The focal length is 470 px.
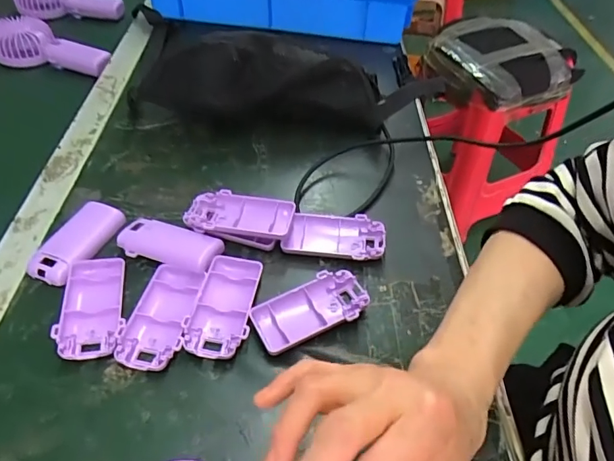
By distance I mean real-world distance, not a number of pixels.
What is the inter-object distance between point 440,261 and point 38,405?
345 mm

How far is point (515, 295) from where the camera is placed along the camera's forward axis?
310mm

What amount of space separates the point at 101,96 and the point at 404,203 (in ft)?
1.418

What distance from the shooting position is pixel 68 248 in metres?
0.420

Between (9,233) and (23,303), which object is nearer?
(23,303)

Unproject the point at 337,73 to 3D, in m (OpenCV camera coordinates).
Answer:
(0.036, -0.184, 0.545)

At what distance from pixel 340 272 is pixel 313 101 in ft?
0.767

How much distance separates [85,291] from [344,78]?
0.358m

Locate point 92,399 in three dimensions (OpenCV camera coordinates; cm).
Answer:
(-15.6, 12.3, 33.9)

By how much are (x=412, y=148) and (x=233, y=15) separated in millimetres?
412

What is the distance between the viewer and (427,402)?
22.2cm

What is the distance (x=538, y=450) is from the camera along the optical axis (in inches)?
12.47

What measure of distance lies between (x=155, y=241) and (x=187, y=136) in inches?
7.34

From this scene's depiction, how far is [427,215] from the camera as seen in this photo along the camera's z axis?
0.467m

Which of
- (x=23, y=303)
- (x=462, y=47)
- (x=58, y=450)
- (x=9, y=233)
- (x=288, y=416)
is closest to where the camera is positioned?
(x=288, y=416)

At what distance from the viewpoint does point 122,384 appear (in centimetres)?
34.8

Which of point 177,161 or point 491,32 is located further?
point 491,32

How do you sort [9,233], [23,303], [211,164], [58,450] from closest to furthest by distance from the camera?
[58,450]
[23,303]
[9,233]
[211,164]

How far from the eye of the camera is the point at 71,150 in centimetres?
54.3

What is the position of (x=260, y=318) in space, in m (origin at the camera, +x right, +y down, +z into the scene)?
(-0.038, 0.072, 0.381)

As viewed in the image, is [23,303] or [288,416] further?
[23,303]

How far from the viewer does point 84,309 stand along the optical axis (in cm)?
38.0

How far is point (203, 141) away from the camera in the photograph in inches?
21.92
